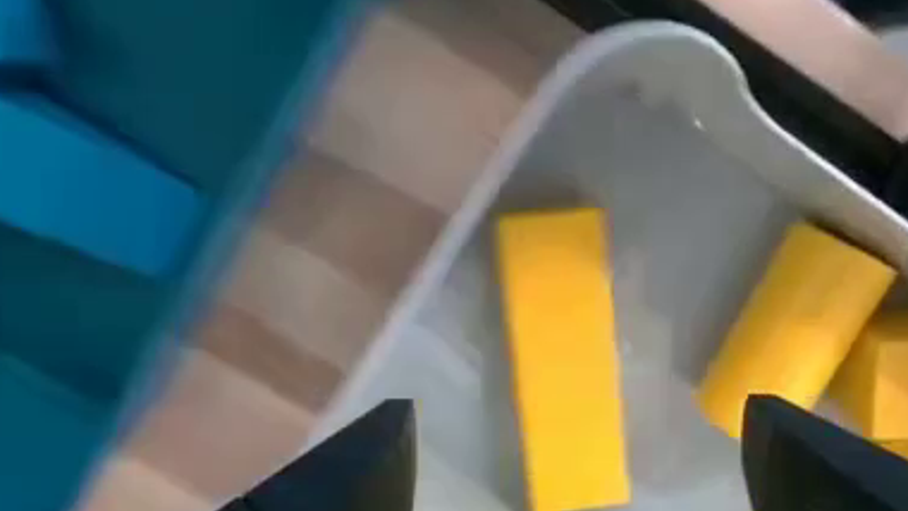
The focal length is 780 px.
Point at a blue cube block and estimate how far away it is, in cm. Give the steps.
Position in the image: (13, 161)
Edges: (35, 234), (80, 123)
Span in the image = √((80 - 35)² + (234 - 123)²) = 120 px
Physical span ≈ 3.3 cm
Depth = focal length · physical span / span in the image = 780 · 3.3 / 120 = 21.4 cm
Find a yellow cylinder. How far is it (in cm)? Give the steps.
Position in the image: (825, 282)
Edges: (732, 436), (847, 243)
Span in the image = √((847 - 732)² + (436 - 243)²) = 225 px
Physical span ≈ 6.2 cm
Depth = focal length · physical span / span in the image = 780 · 6.2 / 225 = 21.5 cm
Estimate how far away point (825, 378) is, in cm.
21.6
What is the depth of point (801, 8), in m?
0.215
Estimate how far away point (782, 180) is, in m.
0.216
